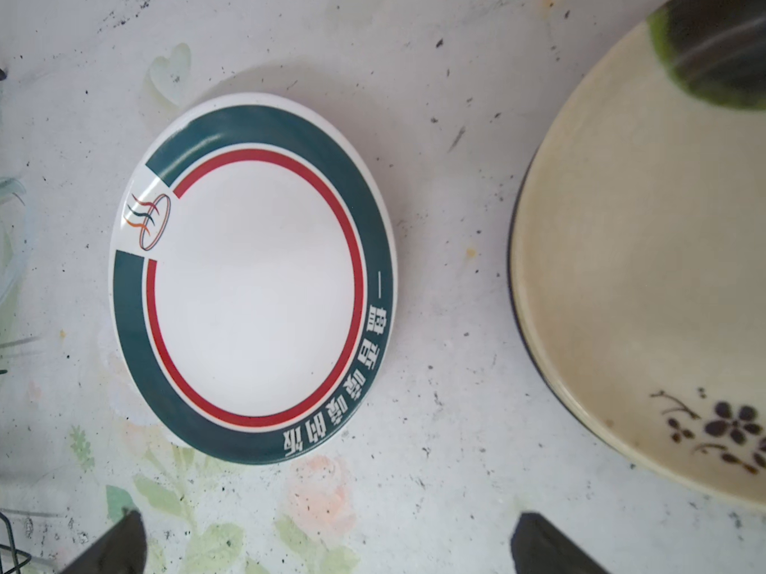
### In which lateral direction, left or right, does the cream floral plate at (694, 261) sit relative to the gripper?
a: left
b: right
b

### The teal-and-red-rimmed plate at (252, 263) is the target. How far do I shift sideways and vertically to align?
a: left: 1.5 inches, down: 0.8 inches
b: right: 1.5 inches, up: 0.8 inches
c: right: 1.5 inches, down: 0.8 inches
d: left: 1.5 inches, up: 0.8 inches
d

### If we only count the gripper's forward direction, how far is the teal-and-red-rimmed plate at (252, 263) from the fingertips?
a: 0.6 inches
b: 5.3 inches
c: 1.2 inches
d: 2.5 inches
b

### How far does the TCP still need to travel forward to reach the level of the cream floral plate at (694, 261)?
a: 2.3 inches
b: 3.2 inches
a

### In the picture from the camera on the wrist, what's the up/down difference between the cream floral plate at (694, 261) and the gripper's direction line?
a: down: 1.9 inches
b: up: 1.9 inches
b

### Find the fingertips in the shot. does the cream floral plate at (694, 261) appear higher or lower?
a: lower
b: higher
b

